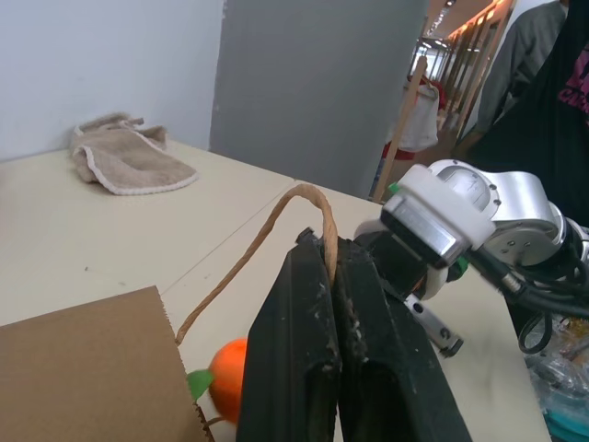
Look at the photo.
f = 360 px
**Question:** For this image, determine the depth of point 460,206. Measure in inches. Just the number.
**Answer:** 7.2

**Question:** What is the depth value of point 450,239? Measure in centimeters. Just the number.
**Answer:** 18.1

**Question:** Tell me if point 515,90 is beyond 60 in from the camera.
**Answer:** No.

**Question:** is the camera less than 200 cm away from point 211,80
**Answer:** Yes.

